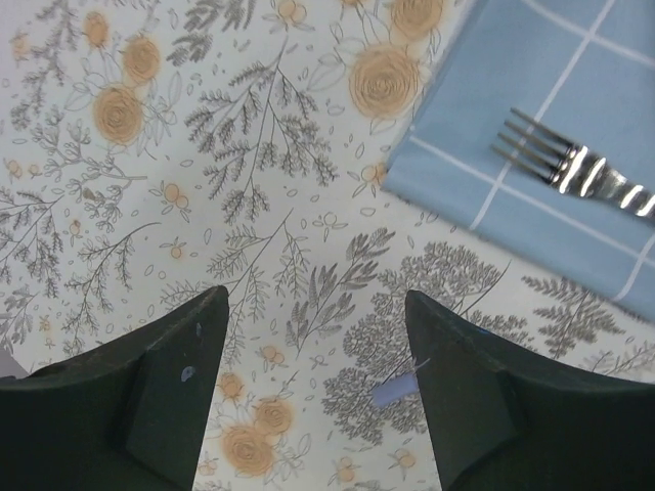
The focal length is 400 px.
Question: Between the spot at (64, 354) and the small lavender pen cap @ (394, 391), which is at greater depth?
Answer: It's the spot at (64, 354).

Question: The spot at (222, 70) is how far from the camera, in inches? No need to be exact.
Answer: 10 in or so.

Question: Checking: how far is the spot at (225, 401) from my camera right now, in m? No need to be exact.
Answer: I'd estimate 0.30 m.

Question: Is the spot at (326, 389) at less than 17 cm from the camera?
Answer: nope

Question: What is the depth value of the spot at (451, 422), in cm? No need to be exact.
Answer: About 10 cm from the camera.

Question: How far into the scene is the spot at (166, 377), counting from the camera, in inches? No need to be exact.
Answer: The spot at (166, 377) sits about 4 in away.

